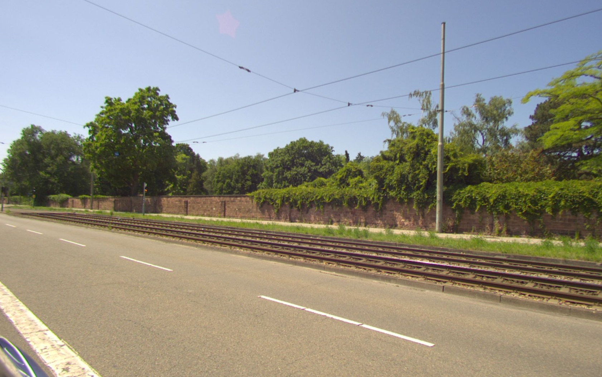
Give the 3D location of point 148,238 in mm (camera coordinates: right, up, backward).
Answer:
(-7755, -2478, -18439)

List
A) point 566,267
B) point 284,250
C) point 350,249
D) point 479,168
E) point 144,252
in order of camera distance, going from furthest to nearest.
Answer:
point 479,168 → point 350,249 → point 284,250 → point 144,252 → point 566,267

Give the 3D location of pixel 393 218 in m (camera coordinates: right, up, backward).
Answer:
(5.72, -1.82, -21.97)

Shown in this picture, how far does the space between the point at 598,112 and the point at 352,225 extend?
1889 cm

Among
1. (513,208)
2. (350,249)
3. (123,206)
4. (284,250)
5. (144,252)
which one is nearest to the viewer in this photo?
(144,252)

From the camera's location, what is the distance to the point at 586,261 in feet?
35.1

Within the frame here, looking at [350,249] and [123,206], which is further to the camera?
[123,206]

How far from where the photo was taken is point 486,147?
36.4 metres

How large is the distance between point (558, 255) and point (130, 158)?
146ft

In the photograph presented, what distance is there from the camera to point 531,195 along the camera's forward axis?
17.1m

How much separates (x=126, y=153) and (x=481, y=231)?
1605 inches

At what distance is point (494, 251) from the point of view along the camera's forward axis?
12.9m

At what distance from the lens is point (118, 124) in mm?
45419

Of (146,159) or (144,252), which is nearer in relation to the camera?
(144,252)

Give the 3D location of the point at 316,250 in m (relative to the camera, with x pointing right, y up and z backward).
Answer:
(0.65, -2.47, -14.65)

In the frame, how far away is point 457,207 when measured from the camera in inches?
758

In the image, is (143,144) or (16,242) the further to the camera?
(143,144)

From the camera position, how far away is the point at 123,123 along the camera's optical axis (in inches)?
1907

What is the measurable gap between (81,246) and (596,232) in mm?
21377

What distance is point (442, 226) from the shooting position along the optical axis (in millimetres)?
19527

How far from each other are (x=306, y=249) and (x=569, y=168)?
4152 cm

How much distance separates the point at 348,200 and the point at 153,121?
111 feet

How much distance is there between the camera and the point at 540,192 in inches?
669
